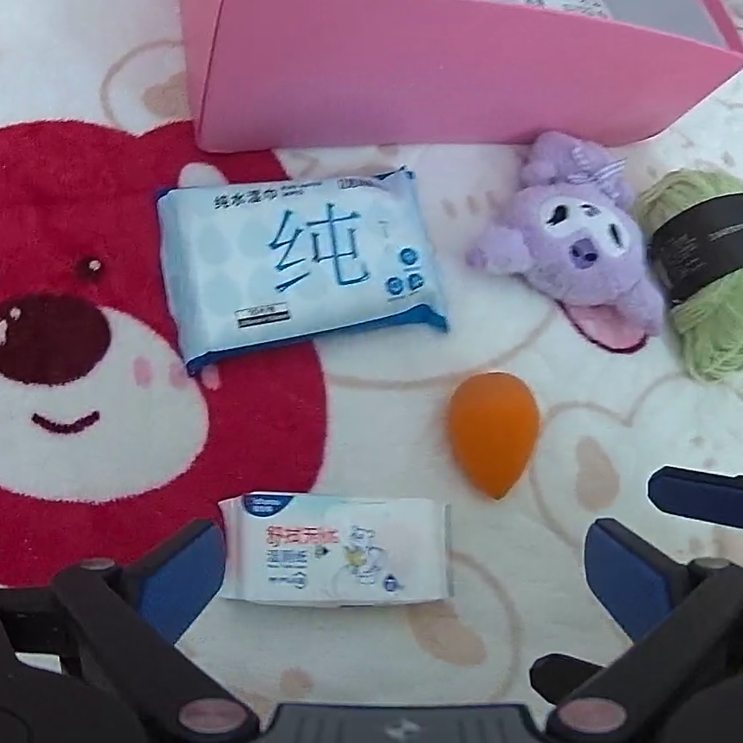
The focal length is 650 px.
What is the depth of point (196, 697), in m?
0.06
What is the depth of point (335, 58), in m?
0.24
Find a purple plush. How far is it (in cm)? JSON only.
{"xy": [575, 251], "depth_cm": 31.0}
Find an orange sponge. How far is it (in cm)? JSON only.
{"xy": [493, 433], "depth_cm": 27.0}
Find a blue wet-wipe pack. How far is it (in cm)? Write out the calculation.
Pixel: (306, 264)
Edges: (164, 284), (429, 239)
Apparent size = sqrt((429 - 164)^2 + (284 - 239)^2) = 269 px
Actual size ≈ 11.9 cm
Depth = focal length * actual size / apparent size = 650 * 11.9 / 269 = 28.8 cm
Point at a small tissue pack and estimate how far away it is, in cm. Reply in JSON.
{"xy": [337, 563], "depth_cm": 23.8}
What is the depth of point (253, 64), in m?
0.23
